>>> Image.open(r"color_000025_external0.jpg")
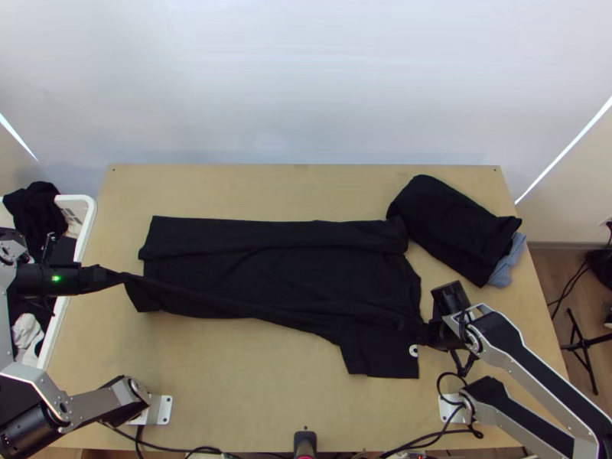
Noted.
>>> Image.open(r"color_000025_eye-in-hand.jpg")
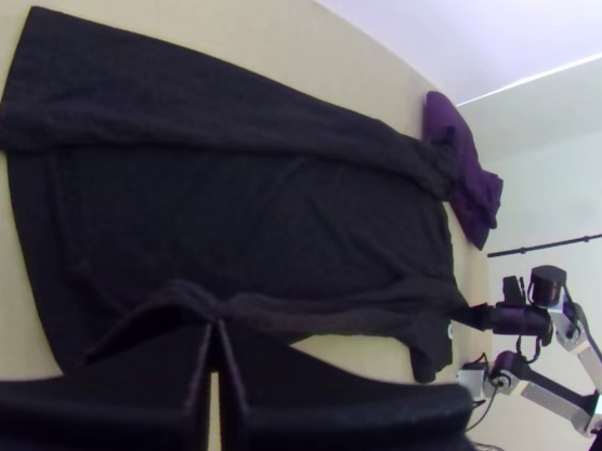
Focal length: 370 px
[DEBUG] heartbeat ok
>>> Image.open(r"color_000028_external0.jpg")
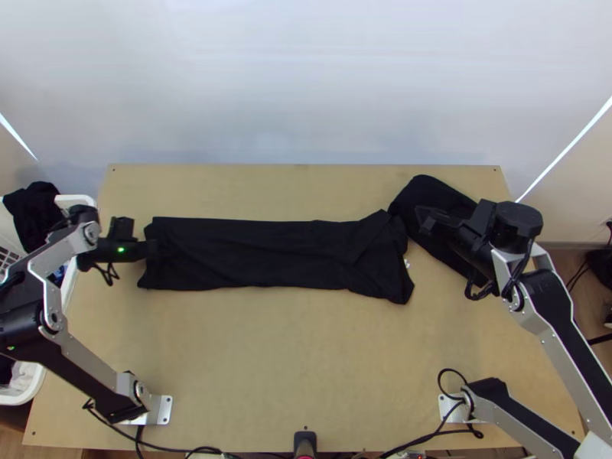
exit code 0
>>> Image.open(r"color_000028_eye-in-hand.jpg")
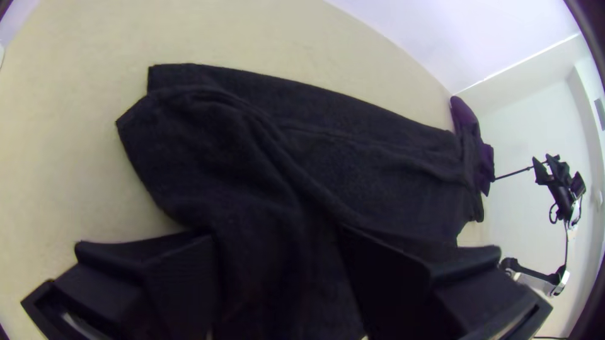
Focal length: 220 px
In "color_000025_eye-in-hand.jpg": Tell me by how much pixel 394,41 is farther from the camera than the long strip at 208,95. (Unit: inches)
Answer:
20.6 in behind.
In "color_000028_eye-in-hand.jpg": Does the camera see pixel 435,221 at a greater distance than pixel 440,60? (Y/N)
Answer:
N
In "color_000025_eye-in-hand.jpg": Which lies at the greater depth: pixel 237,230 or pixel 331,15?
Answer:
Pixel 331,15, I'd say.
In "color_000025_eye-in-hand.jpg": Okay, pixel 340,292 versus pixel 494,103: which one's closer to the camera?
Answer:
Pixel 340,292 sits closer.
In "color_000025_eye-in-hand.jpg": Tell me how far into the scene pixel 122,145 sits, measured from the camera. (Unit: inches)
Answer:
Estimated at 10.1 in.
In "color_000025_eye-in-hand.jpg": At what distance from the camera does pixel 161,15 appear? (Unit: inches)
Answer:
Roughly 12.3 in.
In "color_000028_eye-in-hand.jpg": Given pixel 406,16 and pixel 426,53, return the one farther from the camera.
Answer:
It's pixel 426,53.
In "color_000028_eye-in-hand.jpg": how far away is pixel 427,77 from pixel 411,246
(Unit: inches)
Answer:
About 19.6 in, straight-line.
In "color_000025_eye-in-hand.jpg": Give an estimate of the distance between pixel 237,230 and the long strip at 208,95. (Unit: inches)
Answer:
The distance is about 5.1 in.
